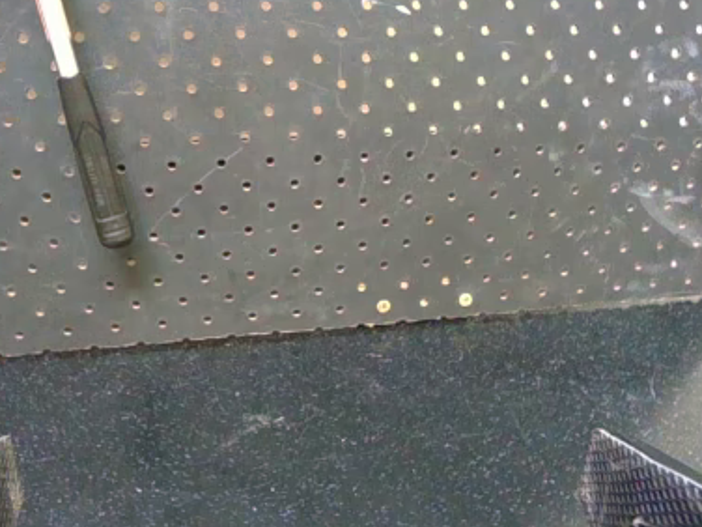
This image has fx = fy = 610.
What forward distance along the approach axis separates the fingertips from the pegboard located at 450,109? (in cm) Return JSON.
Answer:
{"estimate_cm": 25.2}
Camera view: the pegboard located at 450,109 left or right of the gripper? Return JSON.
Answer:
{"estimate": "right"}
